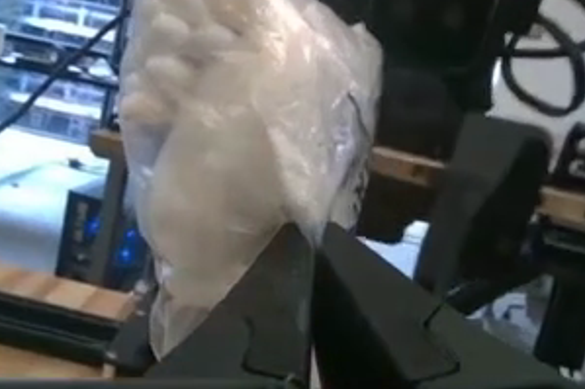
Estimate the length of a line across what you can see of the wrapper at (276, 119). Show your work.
Physical size ≈ 4.9 cm
Edges: (120, 100), (372, 132)
Size in the image = √((372 - 120)² + (132 - 100)²) = 254 px
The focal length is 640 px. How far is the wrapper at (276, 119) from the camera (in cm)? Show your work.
Distance from the camera = focal length × physical size / size in the image = 640 × 4.9 / 254 = 12.3 cm
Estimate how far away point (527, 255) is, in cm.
23.1
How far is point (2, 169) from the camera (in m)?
4.32
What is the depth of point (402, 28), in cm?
23.7
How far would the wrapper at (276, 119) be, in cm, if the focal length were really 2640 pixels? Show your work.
Distance from the camera = focal length × physical size / size in the image = 2640 × 4.9 / 254 = 50.9 cm
